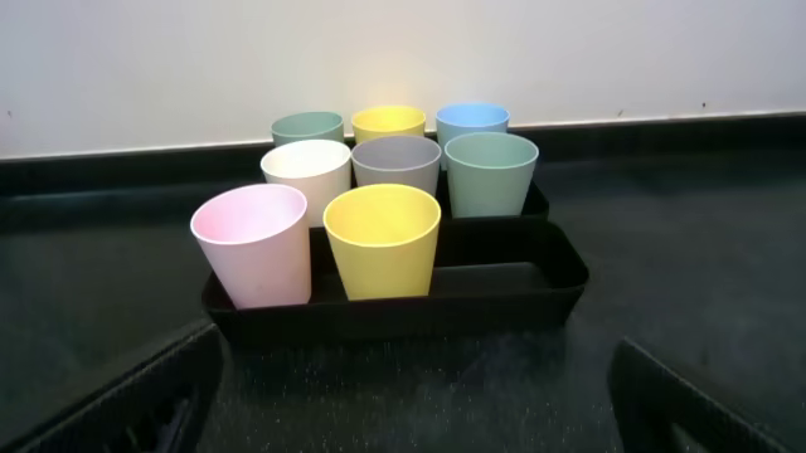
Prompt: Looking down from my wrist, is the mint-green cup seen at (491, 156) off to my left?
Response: nope

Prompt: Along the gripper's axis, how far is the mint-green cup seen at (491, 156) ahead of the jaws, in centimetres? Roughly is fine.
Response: 29 centimetres

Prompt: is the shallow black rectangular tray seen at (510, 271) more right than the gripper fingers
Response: yep

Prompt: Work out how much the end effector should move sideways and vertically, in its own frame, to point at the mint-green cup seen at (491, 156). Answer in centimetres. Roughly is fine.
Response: 7 centimetres right, 3 centimetres down

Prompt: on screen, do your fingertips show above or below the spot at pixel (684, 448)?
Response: above

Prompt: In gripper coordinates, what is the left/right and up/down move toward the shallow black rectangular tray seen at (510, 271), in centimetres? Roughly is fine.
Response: 8 centimetres right, 11 centimetres down

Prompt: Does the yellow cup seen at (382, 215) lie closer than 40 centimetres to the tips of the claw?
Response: yep

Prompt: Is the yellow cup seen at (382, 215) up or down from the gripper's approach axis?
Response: down

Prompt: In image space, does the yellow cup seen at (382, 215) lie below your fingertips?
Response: nope

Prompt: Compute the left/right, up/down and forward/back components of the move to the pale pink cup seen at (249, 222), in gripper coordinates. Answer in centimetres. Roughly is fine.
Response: 12 centimetres left, 6 centimetres down, 20 centimetres forward

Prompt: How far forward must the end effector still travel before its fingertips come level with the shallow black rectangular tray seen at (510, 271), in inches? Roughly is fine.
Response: 9 inches

